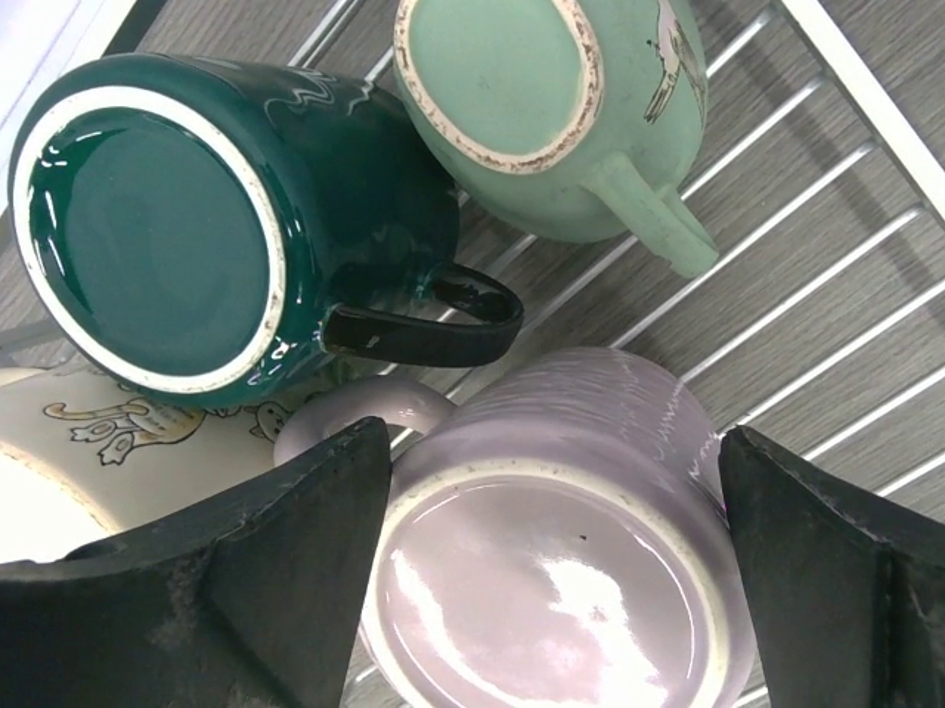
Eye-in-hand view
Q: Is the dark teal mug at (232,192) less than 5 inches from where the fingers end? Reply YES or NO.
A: YES
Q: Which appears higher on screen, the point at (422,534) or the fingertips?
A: the fingertips
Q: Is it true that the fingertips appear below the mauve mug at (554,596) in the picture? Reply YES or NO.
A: NO
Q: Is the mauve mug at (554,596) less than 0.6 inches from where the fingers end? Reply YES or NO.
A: NO
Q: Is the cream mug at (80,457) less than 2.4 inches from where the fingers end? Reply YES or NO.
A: NO
